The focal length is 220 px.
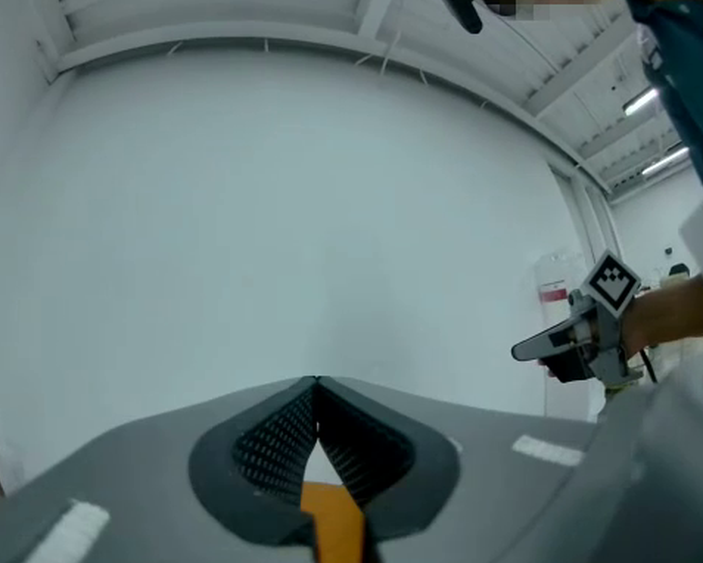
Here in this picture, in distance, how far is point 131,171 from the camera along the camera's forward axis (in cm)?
55.1

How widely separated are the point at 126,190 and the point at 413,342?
120.1cm

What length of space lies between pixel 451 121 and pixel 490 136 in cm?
42.3

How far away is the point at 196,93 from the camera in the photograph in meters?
0.714

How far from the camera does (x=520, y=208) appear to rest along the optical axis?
1.303 m

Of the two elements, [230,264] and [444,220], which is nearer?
[230,264]

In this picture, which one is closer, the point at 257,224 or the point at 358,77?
the point at 257,224

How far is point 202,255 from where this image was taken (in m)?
0.605

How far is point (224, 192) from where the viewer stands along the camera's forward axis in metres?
0.673

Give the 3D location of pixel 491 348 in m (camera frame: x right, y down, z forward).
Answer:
(0.633, 0.301, 0.919)

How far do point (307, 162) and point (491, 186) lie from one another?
1124 millimetres

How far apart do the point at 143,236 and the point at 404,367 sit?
3.275 ft

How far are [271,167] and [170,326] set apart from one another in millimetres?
665

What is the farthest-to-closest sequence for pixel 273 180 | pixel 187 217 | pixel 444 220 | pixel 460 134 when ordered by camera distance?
pixel 460 134 > pixel 444 220 > pixel 273 180 > pixel 187 217

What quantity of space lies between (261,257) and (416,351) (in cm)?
63.0

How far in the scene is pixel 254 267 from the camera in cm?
65.8

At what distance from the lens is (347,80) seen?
104.0 cm

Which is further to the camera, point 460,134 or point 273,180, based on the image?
point 460,134

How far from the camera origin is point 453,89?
4.708 feet

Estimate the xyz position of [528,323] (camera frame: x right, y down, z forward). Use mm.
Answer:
(965, 230, 1062)

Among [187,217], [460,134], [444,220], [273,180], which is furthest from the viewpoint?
[460,134]

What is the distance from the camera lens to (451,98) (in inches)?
54.91

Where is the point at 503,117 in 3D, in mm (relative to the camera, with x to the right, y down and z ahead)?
(1542, -1582, 1696)
